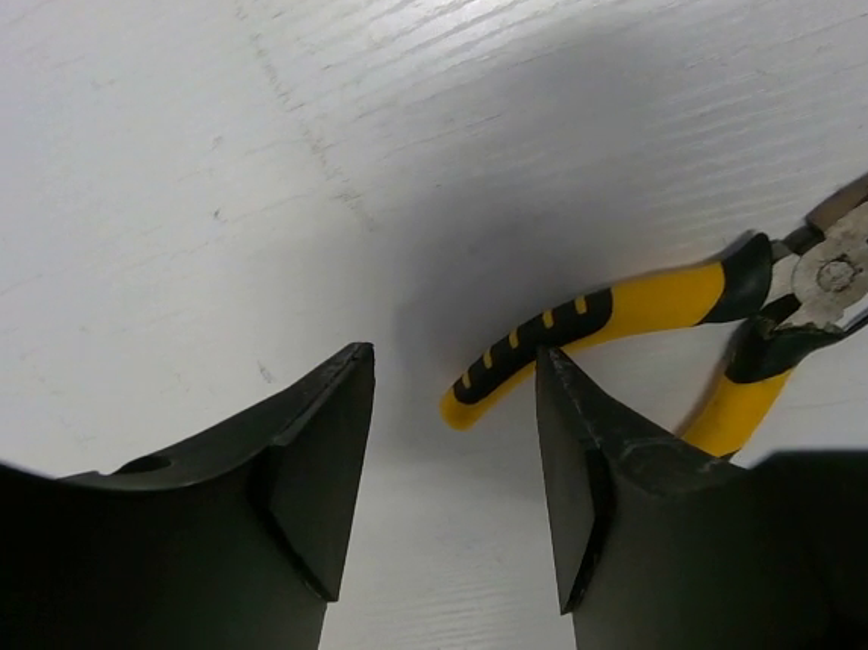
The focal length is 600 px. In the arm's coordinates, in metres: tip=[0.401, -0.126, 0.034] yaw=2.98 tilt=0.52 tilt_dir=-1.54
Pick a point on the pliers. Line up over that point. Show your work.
Pliers: pixel (793, 285)
Where the gripper would land: (463, 322)
Gap right in the picture: about 0.083 m
Gap up in the picture: about 0.018 m
Picture right, in the arm's axes = (cos(yaw), sin(yaw)) = (cos(2.98), sin(2.98)) = (-0.987, 0.161)
Picture up, in the arm's axes = (-sin(yaw), cos(yaw)) = (-0.161, -0.987)
Move = gap right * picture right + gap up * picture up = 0.083 * (-0.987, 0.161) + 0.018 * (-0.161, -0.987) = (-0.085, -0.004) m
New position = tip + move = (0.401, -0.126) + (-0.085, -0.004) = (0.316, -0.130) m
Distance to move = sqrt((-0.085)^2 + (-0.004)^2) = 0.085 m
Lined up already (within 0.02 m)? 0.085 >= 0.02, so no
